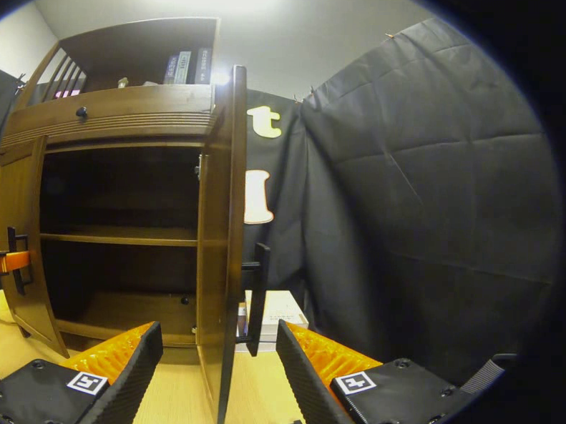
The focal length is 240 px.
Judging by eye, the spot at pixel (209,104) is 42 centimetres from the camera.
The distance between the lens and the spot at pixel (124,65) is 59 centimetres.
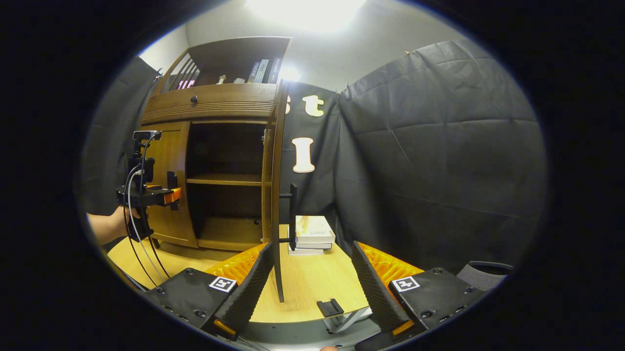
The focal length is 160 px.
Judging by eye, the spot at pixel (345,67) is 125 centimetres from the camera.
The distance between the lens and the spot at pixel (230,86) is 40 centimetres.
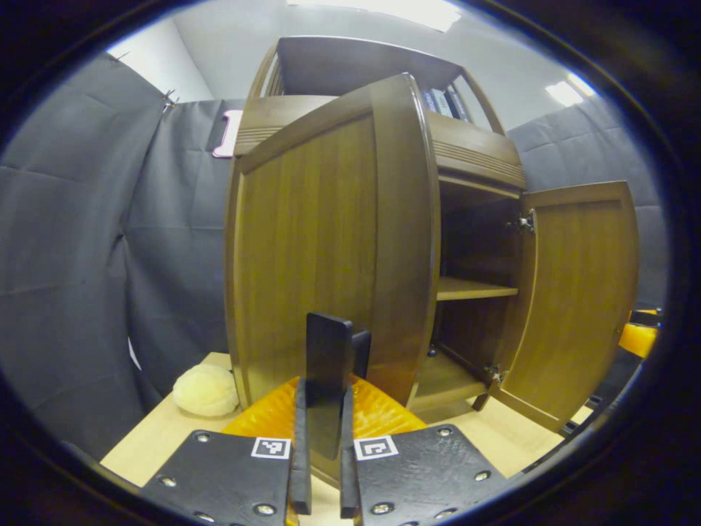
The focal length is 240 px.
Judging by eye, the spot at pixel (353,218) is 18 centimetres from the camera.
The distance between the lens and the spot at pixel (220,421) is 38 centimetres.
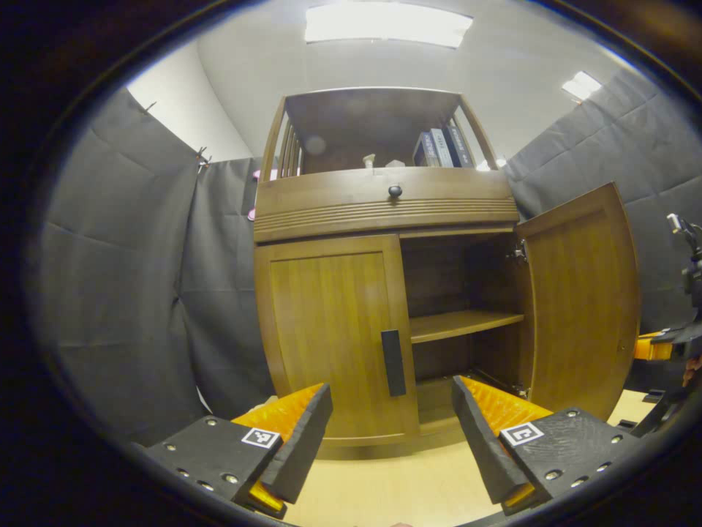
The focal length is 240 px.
Judging by eye, the spot at pixel (332,332) is 41 centimetres from the camera.
The distance between the lens and the spot at pixel (268,349) is 41 centimetres.
